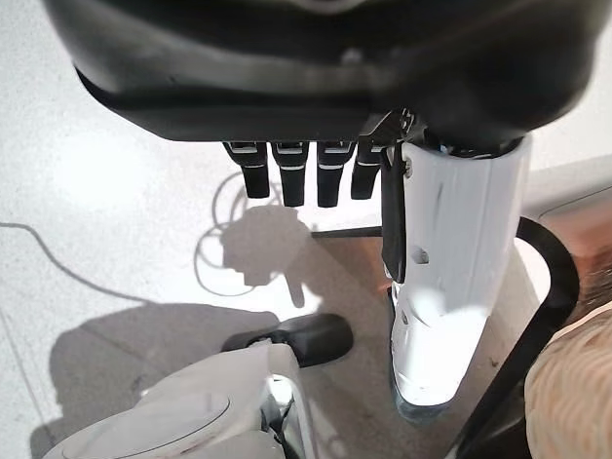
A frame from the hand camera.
**Checking: how far is the spot at pixel (95,325) from my camera right now? No need to be exact.**
~0.42 m

**Checking: how far is the spot at pixel (31,75) from my camera right now? No need to be exact.**
~0.43 m

**Checking: how far is the spot at pixel (180,166) from my camera right now? No need to be exact.**
~0.45 m

**Checking: how far is the spot at pixel (209,269) from my camera right now? No need to be exact.**
~0.44 m

**Checking: how far is the spot at pixel (195,172) from my camera right now? No need to be exact.**
~0.45 m

**Checking: how far is the spot at pixel (146,230) from my camera right now? No need to be exact.**
~0.44 m

